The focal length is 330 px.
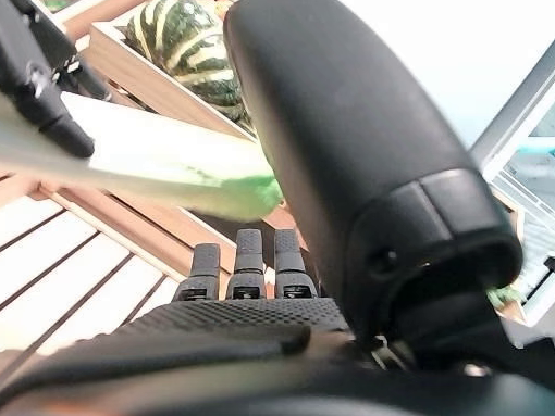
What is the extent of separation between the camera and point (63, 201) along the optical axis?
0.629m

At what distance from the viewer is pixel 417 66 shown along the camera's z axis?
1206 millimetres

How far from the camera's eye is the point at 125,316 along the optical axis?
55.4cm

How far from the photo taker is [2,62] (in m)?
0.191

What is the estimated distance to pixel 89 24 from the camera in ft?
1.737

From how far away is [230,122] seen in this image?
523 millimetres
